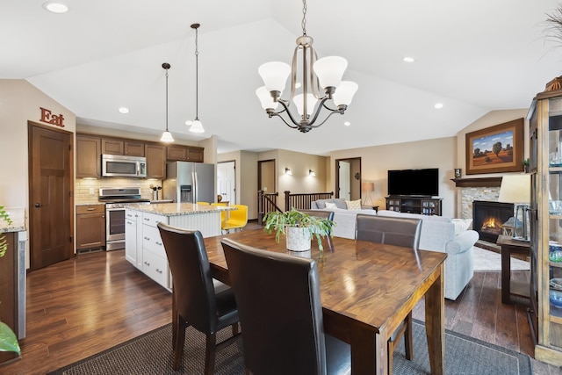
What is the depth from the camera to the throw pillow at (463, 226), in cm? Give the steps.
Edges: (451, 221), (472, 221)
True span across the line of sight ≈ 23.5 cm
Apparent span = 472 − 451 = 21 px
Focal length ≈ 260 px
Distance from the camera = focal length × true span ÷ apparent span = 260 × 23.5 ÷ 21 = 291.0 cm
